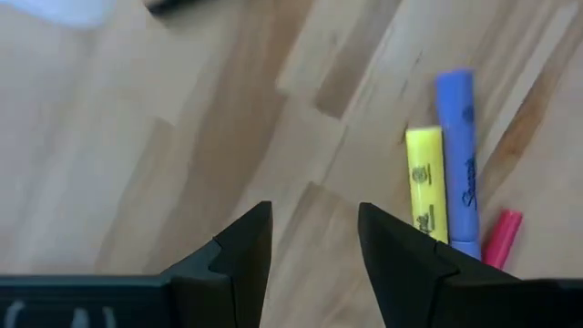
**Question:** i need the depth for the spot at x=300, y=169
Report lengths in mm. A rough figure will do. Just the number.
**Answer:** 179

**Question:** Estimate how far from the lens the spot at x=82, y=136 is. Report lengths in mm. A rough figure will do. Just the number.
**Answer:** 183

**Question:** From the camera's point of view, is the spot at x=63, y=179 more than 400 mm away? Return a boolean.
**Answer:** False

**Question:** Compute the depth of the spot at x=196, y=74 in camera coordinates. Report lengths in mm. A rough figure will do. Just the number.
**Answer:** 176

**Question:** Guess how far the spot at x=206, y=39 is from the lens. Report lengths in mm. A rough figure will do. Just the number.
**Answer:** 174

**Question:** What's the as-the-crow-flies distance from the spot at x=196, y=74 to the spot at x=206, y=39? Report lengths in mm. A rough figure will do. Just the number.
**Answer:** 21

